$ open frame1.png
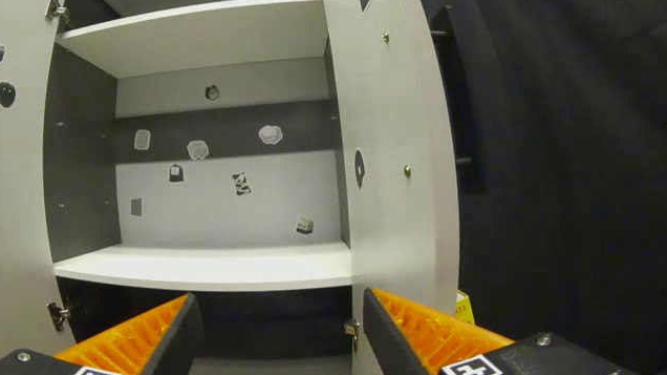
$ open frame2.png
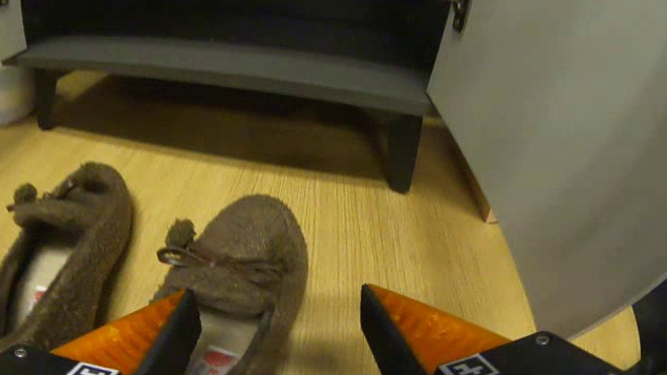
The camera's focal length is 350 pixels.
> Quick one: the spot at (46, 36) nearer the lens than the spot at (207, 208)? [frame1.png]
Yes.
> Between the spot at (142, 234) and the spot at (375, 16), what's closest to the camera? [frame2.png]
spot at (142, 234)
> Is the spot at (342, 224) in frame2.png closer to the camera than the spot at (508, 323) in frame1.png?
Yes.
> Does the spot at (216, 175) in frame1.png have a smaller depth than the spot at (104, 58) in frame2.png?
No.
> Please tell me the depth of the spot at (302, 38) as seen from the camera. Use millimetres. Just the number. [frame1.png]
594
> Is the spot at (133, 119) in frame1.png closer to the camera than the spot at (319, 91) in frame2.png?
No.
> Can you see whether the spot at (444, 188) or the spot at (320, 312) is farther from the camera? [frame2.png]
spot at (444, 188)
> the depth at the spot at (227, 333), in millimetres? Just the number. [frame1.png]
599
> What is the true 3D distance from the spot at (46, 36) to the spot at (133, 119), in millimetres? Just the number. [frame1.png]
335
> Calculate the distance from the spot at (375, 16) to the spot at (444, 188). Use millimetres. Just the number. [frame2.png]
324
